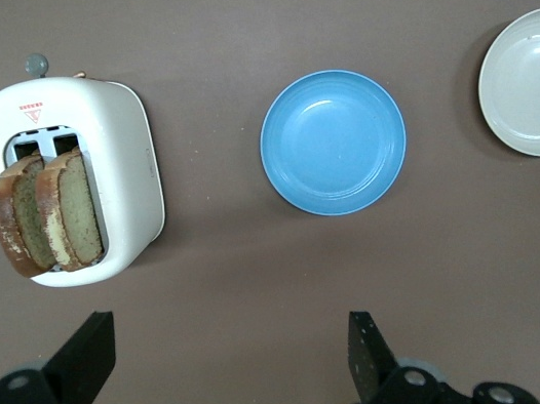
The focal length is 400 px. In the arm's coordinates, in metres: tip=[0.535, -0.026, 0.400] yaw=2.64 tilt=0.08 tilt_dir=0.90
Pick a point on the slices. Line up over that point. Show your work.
Slices: pixel (48, 210)
Going straight down, the gripper lands at: (254, 166)
Error right in the picture ≈ -0.171 m
Error up in the picture ≈ 0.001 m
Picture right, in the arm's axes = (cos(yaw), sin(yaw)) = (cos(2.64), sin(2.64)) = (-0.877, 0.481)
Picture up, in the arm's axes = (-sin(yaw), cos(yaw)) = (-0.481, -0.877)
Move = error right × picture right + error up × picture up = -0.171 × (-0.877, 0.481) + 0.001 × (-0.481, -0.877) = (0.149, -0.083) m
New position = tip + move = (0.535, -0.026) + (0.149, -0.083) = (0.684, -0.109) m
Length of the move = √(0.149² + (-0.083)²) = 0.171 m
Lined up before the move (within 0.02 m)? 0.171 ≥ 0.02, so no
